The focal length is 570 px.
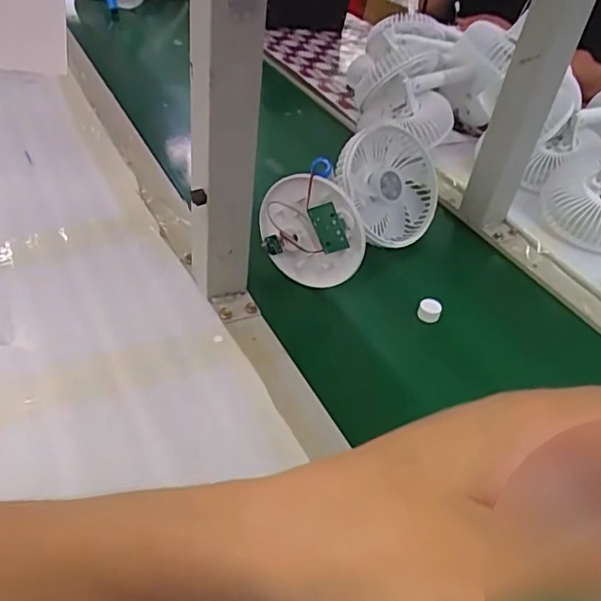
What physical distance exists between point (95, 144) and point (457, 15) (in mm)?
735

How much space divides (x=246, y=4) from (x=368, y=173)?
0.280m

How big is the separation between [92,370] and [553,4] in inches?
19.88

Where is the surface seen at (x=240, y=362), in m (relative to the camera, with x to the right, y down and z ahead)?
(-0.048, 0.050, 0.462)

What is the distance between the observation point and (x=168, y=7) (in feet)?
3.914

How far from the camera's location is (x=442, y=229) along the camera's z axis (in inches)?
26.86

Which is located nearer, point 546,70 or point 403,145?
point 546,70

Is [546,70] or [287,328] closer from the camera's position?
[546,70]

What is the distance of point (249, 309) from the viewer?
1.733 ft

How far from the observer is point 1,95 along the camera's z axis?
0.857m

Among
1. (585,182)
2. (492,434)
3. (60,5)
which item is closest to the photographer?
(492,434)

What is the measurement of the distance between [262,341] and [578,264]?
0.383 metres

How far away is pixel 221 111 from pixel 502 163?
13.68 inches

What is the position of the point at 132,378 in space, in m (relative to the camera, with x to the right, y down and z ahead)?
(-0.126, 0.059, 0.432)

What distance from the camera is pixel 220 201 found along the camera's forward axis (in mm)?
467

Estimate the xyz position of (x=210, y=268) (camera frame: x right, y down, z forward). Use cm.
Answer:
(-7.9, -2.8, 50.2)

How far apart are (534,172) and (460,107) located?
0.171 metres

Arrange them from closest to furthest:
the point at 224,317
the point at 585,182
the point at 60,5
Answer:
the point at 60,5
the point at 224,317
the point at 585,182

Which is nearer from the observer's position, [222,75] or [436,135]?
[222,75]

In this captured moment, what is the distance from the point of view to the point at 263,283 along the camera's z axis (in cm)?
66.5

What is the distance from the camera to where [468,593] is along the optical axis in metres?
0.137

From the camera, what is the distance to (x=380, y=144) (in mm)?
616

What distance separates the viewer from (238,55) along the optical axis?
37.4 centimetres
